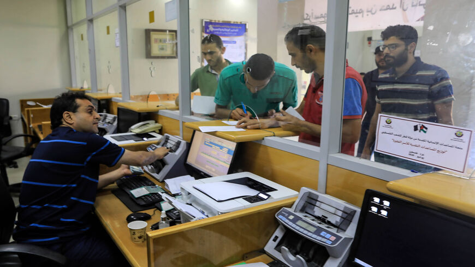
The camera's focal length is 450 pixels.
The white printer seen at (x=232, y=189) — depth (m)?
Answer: Its depth is about 2.155 meters.
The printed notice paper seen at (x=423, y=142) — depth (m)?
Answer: Its depth is about 1.735 meters.
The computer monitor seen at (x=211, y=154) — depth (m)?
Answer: Its depth is about 2.677 meters.
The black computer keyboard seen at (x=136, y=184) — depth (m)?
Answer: Its depth is about 2.771 meters.
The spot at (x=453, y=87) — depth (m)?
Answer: Its depth is about 2.167 meters.
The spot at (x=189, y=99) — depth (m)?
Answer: Its depth is about 3.248 meters.
